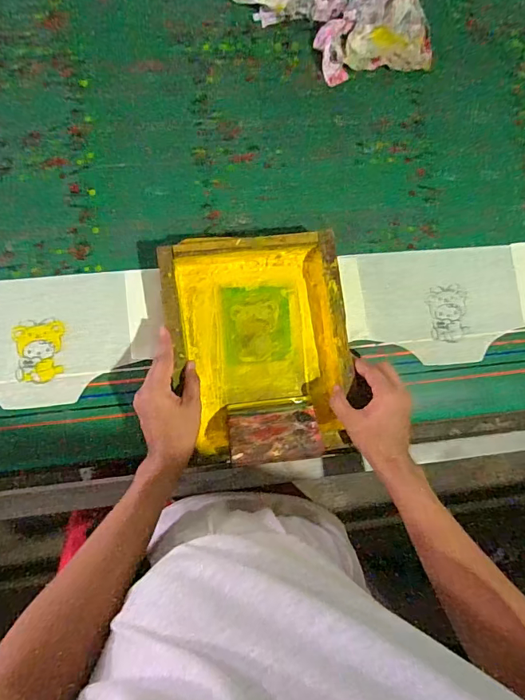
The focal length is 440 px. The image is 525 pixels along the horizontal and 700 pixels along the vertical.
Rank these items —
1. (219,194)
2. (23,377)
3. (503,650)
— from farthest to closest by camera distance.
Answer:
(219,194) > (23,377) > (503,650)

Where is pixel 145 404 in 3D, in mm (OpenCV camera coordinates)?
(-145, 68, 549)

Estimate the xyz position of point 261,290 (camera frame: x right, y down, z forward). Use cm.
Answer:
(-0.2, -8.6, 64.5)

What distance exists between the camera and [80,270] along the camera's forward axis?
2.144ft

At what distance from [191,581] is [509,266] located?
2.113 feet

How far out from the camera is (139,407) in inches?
21.89

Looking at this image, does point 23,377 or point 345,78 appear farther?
point 345,78

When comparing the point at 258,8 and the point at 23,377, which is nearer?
the point at 23,377

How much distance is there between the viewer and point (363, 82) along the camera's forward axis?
72.0cm

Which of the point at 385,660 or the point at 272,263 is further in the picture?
the point at 272,263

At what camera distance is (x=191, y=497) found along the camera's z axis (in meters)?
0.62

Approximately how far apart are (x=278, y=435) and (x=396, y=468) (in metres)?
0.15

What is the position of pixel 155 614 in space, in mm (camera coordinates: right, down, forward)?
(-88, 217, 364)

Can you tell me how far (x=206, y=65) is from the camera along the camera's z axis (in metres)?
0.69

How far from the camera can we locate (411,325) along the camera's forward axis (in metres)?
0.72

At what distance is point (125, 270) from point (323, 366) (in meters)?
0.32

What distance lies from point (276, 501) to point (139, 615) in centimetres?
25.1

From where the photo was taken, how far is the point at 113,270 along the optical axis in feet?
2.15

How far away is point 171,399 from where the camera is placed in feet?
1.79

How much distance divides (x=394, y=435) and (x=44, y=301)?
532 millimetres

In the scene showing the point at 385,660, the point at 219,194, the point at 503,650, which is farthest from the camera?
the point at 219,194

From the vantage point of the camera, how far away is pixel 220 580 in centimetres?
37.1

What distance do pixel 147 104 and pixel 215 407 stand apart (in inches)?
18.75
